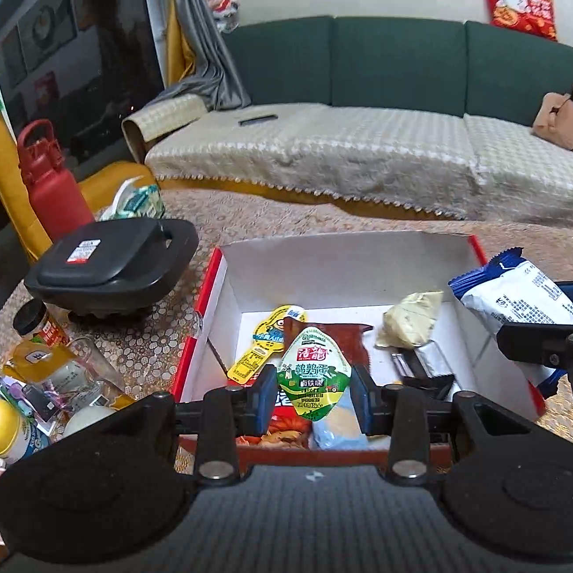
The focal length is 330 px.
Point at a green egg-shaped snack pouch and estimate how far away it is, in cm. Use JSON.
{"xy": [313, 373], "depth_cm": 14.6}
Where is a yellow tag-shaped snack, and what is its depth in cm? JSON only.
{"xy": [269, 337], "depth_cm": 36.7}
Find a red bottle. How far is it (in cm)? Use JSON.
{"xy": [58, 203], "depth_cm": 43.6}
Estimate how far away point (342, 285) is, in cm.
37.9
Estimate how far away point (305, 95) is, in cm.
139.0
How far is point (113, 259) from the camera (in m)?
0.360
